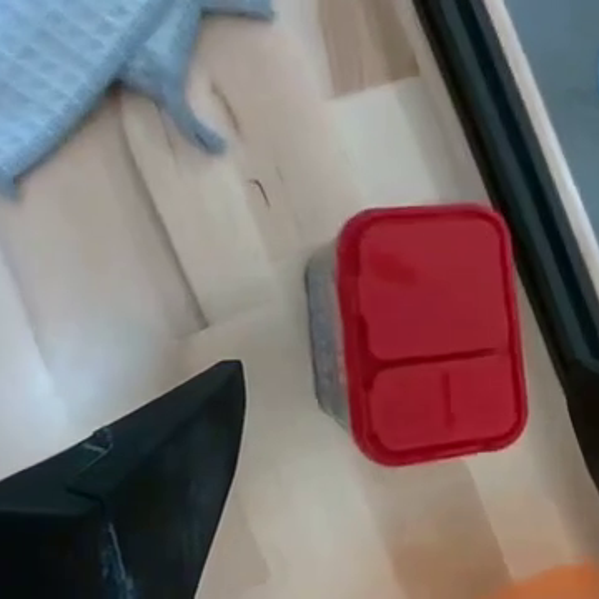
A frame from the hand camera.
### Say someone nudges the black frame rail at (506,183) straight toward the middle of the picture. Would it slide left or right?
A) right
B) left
B) left

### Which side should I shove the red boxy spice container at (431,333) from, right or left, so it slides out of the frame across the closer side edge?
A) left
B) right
A) left

